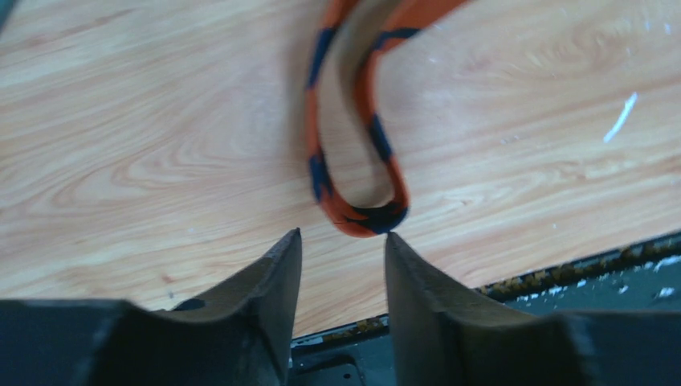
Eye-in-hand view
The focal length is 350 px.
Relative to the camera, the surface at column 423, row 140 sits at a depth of 9.0 inches.
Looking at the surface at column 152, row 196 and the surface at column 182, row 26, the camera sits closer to the surface at column 182, row 26.
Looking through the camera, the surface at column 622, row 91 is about 8.9 inches away.
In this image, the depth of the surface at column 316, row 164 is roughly 8.6 inches.
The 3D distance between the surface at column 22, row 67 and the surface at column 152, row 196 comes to 3.7 inches.
